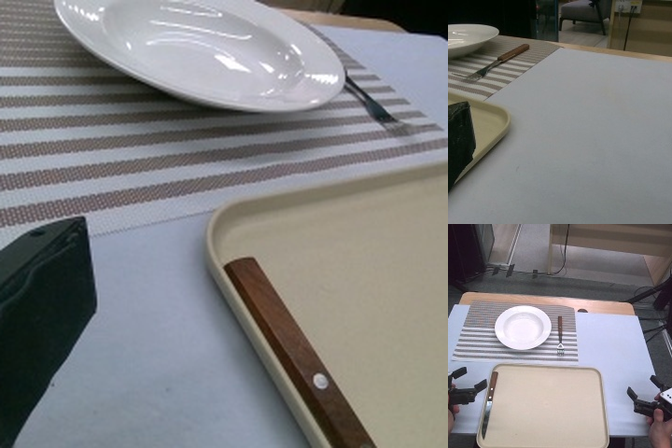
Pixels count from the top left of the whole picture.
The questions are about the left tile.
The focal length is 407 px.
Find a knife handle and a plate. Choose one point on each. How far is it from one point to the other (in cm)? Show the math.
Knife handle: at (299, 355), depth ≈ 15.5 cm
Plate: at (200, 51), depth ≈ 33.9 cm
Offset across the image ≈ 20.5 cm
Depth offset = 33.9 - 15.5 = 18.4 cm
Distance = √(offset across the image² + depth offset²) = √(20.5² + 18.4²) = 27.5 cm
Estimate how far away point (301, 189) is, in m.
0.23
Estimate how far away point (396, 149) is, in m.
0.33
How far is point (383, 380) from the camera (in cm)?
17.2
